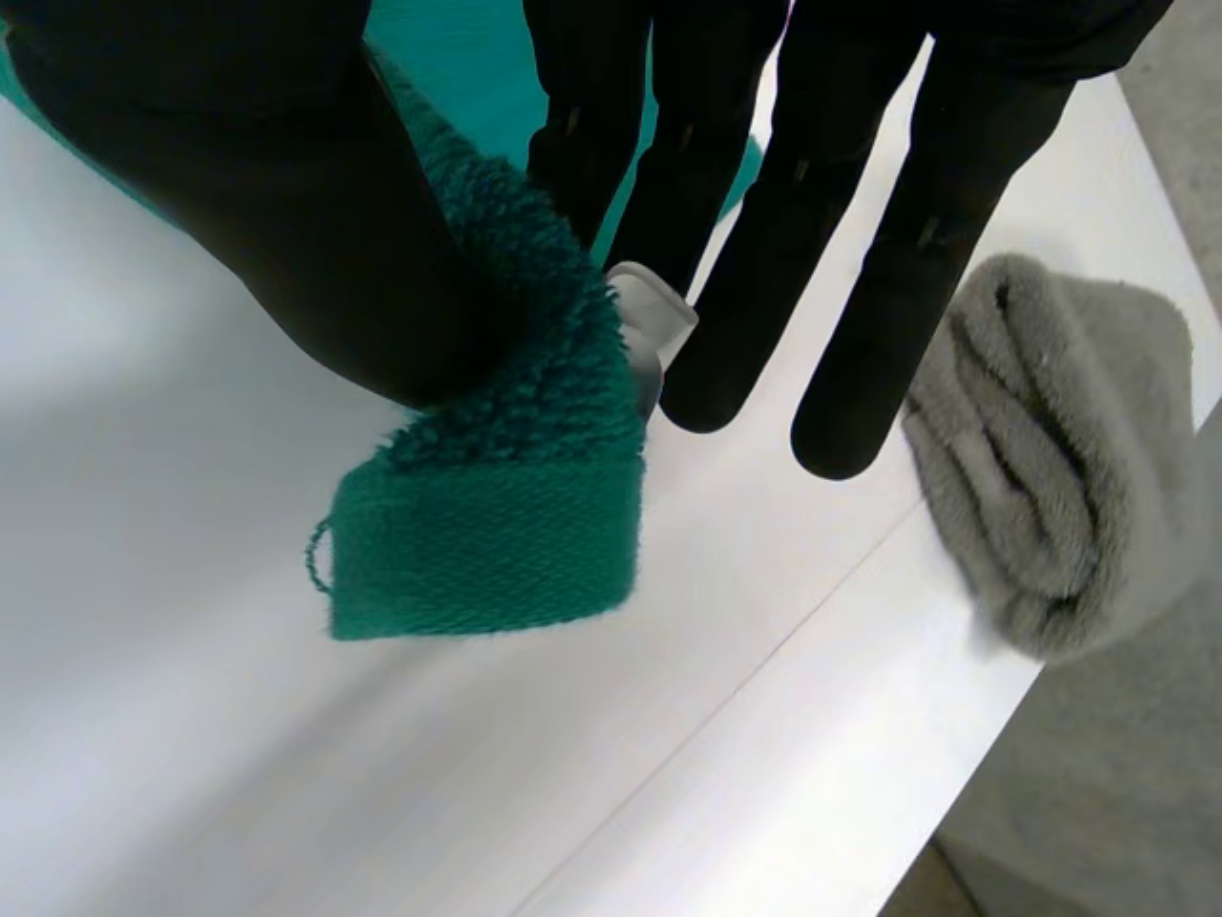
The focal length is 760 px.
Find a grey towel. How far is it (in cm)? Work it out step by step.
Location: (1072, 478)
Edges: (1034, 260), (1074, 660)
Size in the image = √((1074 - 1034)² + (660 - 260)²) = 402 px
True size ≈ 17.9 cm
Distance = focal length × true size / size in the image = 760 × 17.9 / 402 = 33.8 cm
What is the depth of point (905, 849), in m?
0.342
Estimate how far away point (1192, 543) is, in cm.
37.8
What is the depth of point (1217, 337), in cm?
59.9
